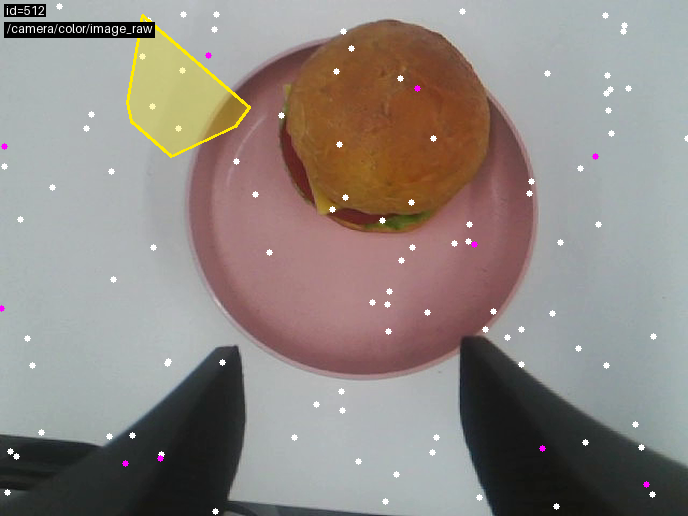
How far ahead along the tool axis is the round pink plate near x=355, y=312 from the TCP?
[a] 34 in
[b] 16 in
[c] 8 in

c

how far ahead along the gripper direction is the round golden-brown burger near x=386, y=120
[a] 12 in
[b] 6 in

b

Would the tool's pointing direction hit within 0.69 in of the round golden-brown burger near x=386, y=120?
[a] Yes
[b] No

b

